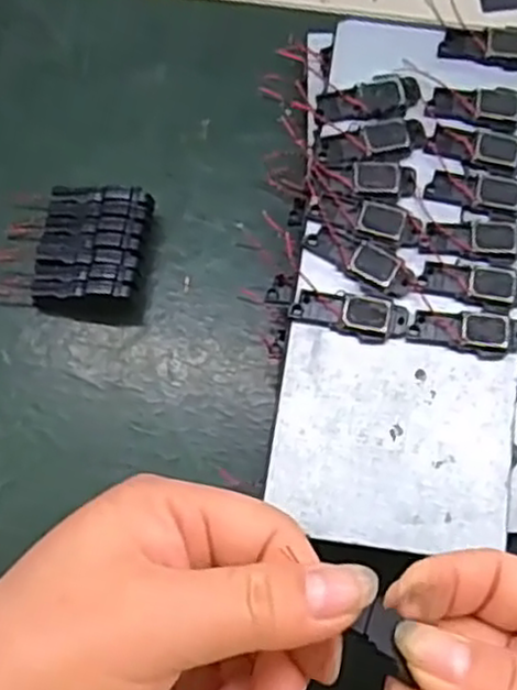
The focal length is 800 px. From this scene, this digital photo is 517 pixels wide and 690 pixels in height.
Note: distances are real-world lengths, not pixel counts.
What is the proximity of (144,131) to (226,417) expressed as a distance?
12.4 cm

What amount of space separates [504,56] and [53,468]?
0.740 feet

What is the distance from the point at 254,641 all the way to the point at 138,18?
27.3 centimetres

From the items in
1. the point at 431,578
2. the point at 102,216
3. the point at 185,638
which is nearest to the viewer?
the point at 185,638

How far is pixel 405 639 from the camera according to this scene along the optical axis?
19.9 centimetres

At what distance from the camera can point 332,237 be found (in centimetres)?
28.6

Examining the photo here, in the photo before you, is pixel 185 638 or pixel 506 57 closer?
pixel 185 638

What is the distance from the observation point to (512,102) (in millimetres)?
300

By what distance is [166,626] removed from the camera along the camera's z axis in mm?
180

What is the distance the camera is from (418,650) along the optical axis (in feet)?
0.646

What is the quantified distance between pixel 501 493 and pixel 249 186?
0.158 m

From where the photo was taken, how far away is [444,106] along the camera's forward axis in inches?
11.90

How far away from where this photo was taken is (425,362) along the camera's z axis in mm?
271

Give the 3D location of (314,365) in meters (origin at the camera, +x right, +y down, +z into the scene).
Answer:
(0.019, 0.007, 0.272)

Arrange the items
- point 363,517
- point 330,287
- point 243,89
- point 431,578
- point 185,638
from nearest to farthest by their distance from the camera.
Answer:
point 185,638 → point 431,578 → point 363,517 → point 330,287 → point 243,89

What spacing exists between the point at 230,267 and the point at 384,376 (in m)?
0.082

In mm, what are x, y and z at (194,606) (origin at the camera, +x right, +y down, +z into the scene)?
(-15, 61, 183)

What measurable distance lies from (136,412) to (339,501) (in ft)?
0.280

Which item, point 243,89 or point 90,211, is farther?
point 243,89

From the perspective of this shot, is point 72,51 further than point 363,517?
Yes

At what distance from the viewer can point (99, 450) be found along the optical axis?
28.9cm

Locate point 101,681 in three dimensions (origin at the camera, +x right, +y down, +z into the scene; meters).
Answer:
(-0.036, 0.077, 0.179)

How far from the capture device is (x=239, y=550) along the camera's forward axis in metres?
0.212
